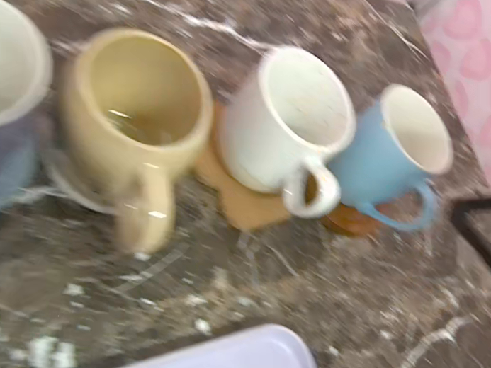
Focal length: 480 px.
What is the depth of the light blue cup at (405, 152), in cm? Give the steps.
Physical size ≈ 11.4 cm
Edges: (365, 214), (434, 110)
Apparent size = √((434 − 365)² + (214 − 110)²) = 125 px
Distance = focal length × physical size ÷ apparent size = 480 × 11.4 ÷ 125 = 43.8 cm
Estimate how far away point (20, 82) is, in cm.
29.3
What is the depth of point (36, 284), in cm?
30.8
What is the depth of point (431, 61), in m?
0.75
